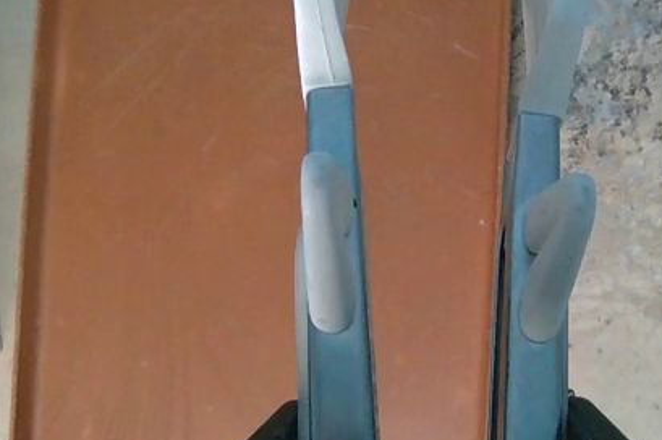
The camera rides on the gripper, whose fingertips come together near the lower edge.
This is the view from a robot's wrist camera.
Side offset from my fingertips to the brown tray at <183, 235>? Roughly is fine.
Roughly 5 inches left for the brown tray at <183, 235>.
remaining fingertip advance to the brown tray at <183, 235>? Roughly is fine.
8 inches from the fingertips.
